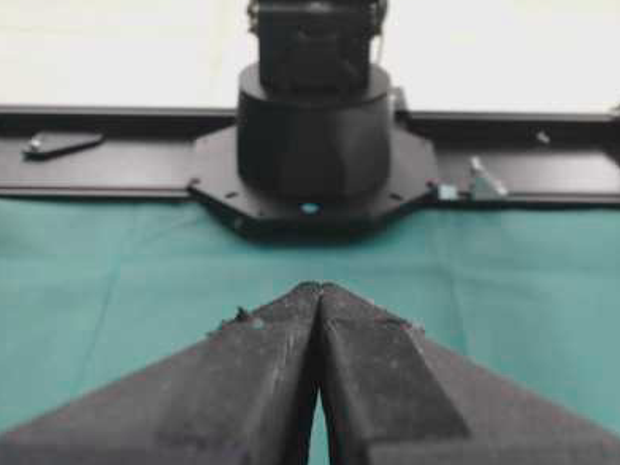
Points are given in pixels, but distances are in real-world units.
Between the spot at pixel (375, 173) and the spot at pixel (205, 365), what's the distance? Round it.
62 centimetres

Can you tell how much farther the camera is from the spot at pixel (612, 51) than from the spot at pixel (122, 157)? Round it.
209 centimetres

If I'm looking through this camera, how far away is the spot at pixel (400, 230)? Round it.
69 centimetres

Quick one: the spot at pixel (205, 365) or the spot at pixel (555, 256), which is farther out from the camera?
the spot at pixel (555, 256)

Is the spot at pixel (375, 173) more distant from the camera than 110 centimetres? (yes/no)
no

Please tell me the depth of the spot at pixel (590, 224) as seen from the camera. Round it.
71 centimetres

